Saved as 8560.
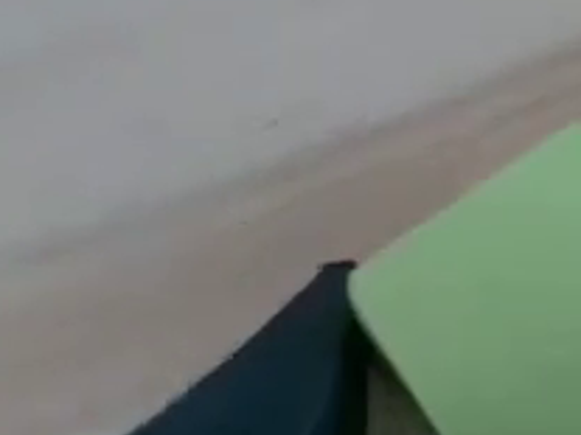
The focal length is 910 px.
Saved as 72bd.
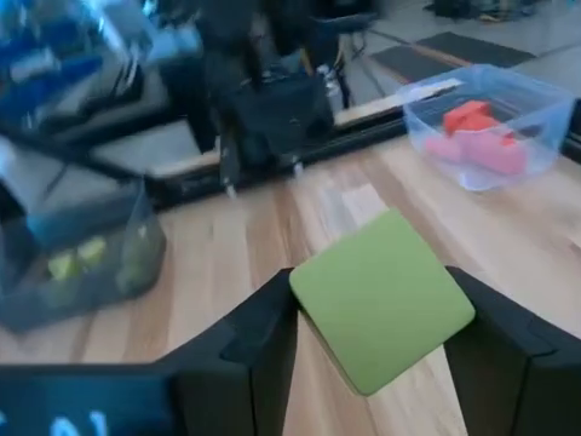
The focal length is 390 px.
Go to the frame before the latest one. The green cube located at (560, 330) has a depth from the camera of 3.0 in.
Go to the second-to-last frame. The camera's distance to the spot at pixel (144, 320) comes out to 4.5 in.
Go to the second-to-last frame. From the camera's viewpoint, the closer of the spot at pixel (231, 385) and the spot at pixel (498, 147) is the spot at pixel (231, 385).
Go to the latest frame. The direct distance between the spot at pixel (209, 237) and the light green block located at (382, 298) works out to 18.3 in.
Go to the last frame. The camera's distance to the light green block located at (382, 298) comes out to 3.1 in.
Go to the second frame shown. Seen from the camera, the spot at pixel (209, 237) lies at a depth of 20.8 in.
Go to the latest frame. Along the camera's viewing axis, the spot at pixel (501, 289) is 13.0 in out.
